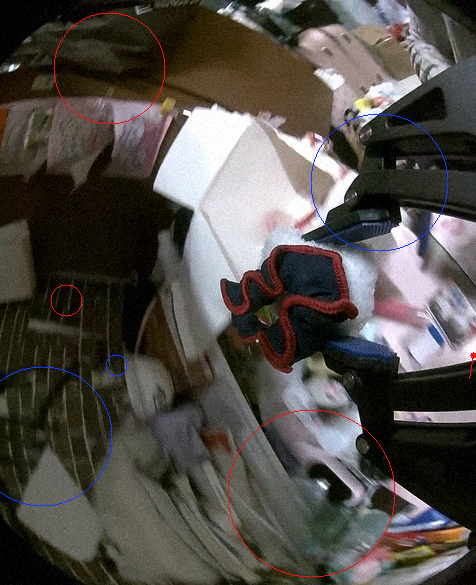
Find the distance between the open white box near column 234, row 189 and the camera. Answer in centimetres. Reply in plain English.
Depth: 28.9 centimeters.

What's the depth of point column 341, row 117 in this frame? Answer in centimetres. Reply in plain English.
Roughly 79.7 centimeters.

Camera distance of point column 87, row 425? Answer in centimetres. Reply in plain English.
That's 38.0 centimeters.

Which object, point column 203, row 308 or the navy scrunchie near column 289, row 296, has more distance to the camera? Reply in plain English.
That's point column 203, row 308.

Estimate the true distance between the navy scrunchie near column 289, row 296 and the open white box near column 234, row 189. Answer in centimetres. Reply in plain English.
Straight line: 23.8 centimeters.

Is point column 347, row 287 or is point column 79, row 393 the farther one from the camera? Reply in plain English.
That's point column 79, row 393.

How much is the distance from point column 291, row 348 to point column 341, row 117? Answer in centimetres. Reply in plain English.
122.2 centimeters or so.

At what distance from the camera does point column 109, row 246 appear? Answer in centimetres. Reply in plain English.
Roughly 58.4 centimeters.

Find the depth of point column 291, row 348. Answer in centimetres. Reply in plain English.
Maybe 9.8 centimeters.

